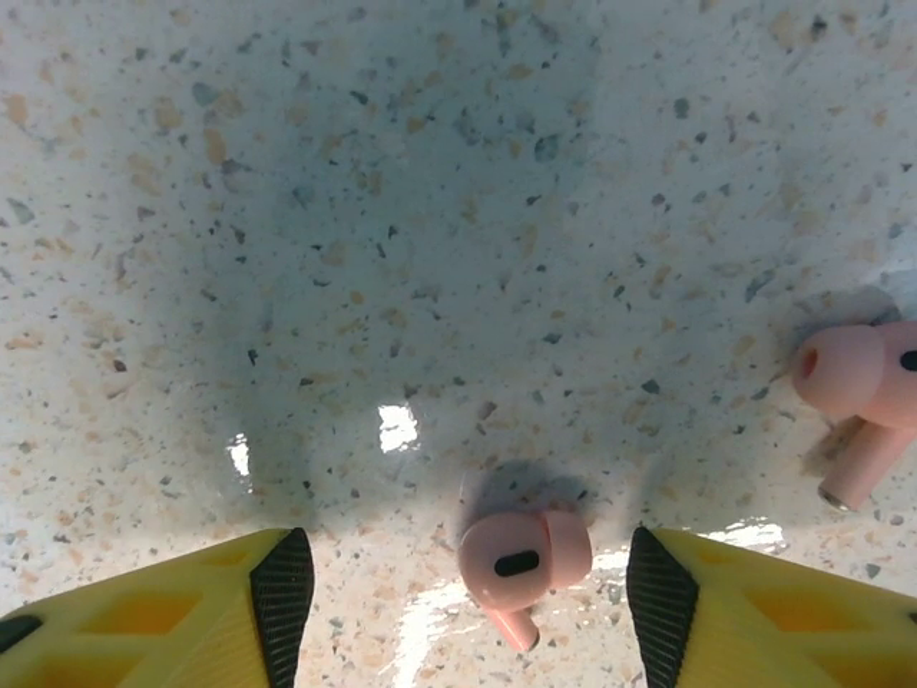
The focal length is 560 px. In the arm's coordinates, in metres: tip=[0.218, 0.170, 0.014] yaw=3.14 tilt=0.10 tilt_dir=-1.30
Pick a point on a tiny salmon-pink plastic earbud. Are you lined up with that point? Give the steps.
Tiny salmon-pink plastic earbud: at (517, 558)
Spot straight below the gripper: (468, 558)
Error right in the picture ≈ 0.008 m
Error up in the picture ≈ 0.004 m
Picture right, in the arm's axes = (cos(yaw), sin(yaw)) = (cos(3.14), sin(3.14)) = (-1.000, 0.002)
Picture up, in the arm's axes = (-sin(yaw), cos(yaw)) = (-0.002, -1.000)
Move = error right · picture right + error up · picture up = 0.008 · (-1.000, 0.002) + 0.004 · (-0.002, -1.000) = (-0.008, -0.004) m
Target = tip + move = (0.218, 0.170) + (-0.008, -0.004) = (0.210, 0.166) m
Length of the move = √((-0.008)² + (-0.004)²) = 0.009 m
Lined up (within 0.02 m)? 0.009 < 0.02, so yes
